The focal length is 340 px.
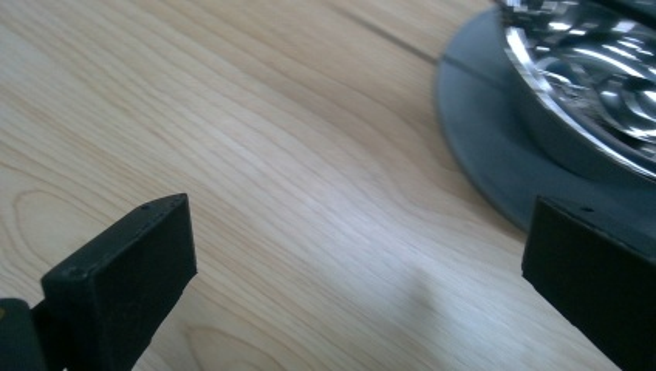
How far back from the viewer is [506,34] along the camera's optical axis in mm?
123

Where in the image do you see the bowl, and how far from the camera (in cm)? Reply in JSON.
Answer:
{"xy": [588, 70], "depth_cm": 16.9}

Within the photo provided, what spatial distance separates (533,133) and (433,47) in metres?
0.071

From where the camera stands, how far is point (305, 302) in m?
0.131

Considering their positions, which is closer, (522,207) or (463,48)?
(522,207)

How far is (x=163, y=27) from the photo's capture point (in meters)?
0.188

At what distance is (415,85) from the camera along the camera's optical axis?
0.175 metres

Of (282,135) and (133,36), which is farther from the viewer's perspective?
(133,36)

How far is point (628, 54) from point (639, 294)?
169 millimetres

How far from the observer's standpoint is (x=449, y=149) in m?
0.160

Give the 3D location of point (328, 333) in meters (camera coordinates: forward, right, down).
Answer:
(0.127, 0.001, 0.056)

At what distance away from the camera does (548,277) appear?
0.081m

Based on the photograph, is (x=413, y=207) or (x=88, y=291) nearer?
(x=88, y=291)

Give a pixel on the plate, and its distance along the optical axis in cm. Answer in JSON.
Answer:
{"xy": [478, 146], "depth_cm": 15.8}

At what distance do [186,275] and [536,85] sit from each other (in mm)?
123

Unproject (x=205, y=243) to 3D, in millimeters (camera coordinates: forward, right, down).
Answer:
(140, -51, 24)

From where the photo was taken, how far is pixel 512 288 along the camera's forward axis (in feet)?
0.444

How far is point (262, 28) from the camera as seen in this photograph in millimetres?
189
